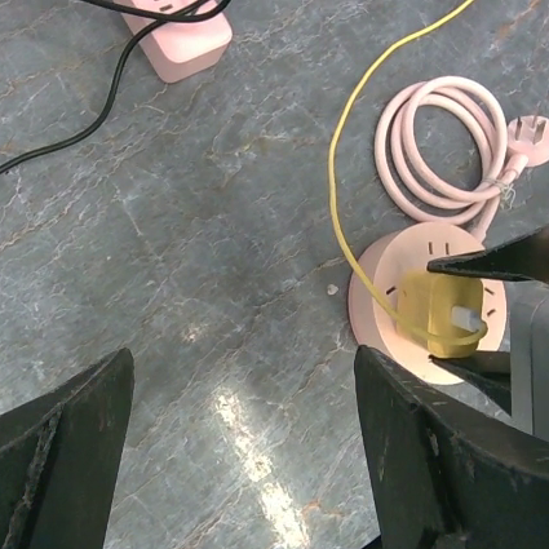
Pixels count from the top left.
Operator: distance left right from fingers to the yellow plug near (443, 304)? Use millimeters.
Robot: right 97 millimeters
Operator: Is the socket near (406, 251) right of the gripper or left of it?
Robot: right
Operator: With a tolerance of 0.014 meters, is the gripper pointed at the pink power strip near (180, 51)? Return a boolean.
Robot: false
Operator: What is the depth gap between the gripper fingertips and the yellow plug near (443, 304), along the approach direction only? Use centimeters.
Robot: 7.4 centimeters
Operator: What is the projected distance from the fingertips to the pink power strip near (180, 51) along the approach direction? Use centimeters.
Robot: 19.5 centimeters
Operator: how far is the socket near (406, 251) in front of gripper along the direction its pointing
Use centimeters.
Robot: 13.4 centimeters
